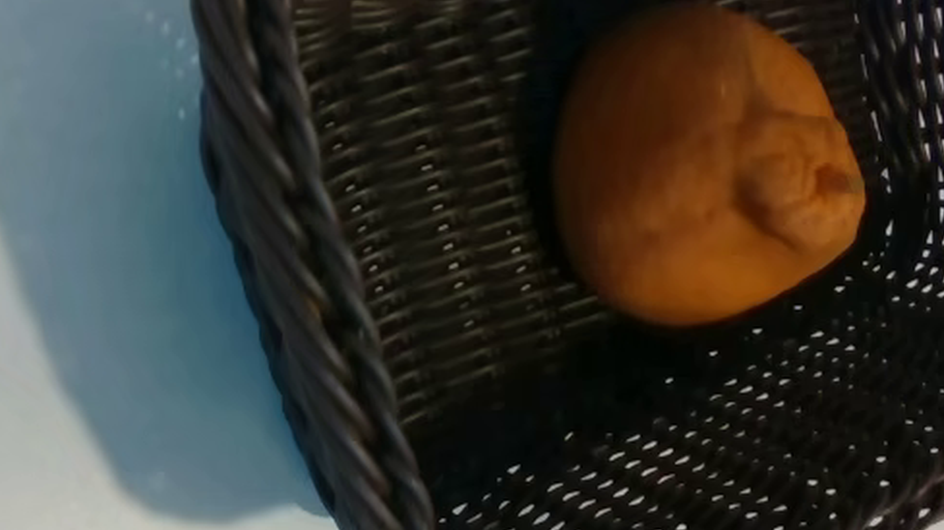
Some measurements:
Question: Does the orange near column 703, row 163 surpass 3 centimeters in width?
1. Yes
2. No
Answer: 1

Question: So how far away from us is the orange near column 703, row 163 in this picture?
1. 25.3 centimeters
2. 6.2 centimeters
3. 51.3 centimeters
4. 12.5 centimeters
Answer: 1

